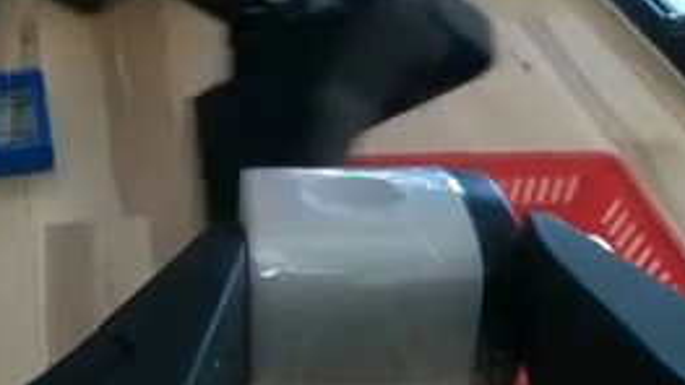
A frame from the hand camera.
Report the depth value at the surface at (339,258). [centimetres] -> 9.9 cm.
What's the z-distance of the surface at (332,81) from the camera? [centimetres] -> 17.0 cm.
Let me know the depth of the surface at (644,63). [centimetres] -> 57.4 cm.
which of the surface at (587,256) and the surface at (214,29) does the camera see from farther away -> The surface at (214,29).
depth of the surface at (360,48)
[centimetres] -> 17.4 cm.
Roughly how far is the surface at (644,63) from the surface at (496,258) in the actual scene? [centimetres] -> 51.7 cm.
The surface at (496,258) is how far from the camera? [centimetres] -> 10.2 cm.
